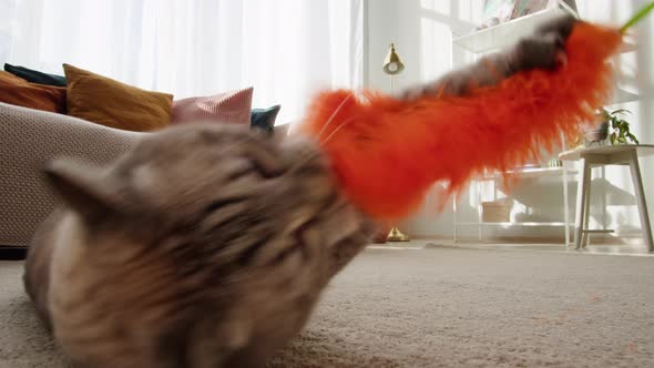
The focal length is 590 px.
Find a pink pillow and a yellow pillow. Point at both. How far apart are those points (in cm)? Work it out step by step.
Pink pillow: pixel (215, 108), depth ≈ 276.7 cm
Yellow pillow: pixel (115, 102), depth ≈ 249.6 cm
Offset across the image ≈ 36.9 cm
Depth offset = 276.7 - 249.6 = 27.1 cm
Straight-line distance = √(offset across the image² + depth offset²) = √(36.9² + 27.1²) = 45.8 cm
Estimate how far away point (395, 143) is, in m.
0.859
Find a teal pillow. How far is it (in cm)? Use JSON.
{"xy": [36, 75], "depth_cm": 255.1}
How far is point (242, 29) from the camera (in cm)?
365.5
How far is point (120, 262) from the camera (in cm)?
81.3
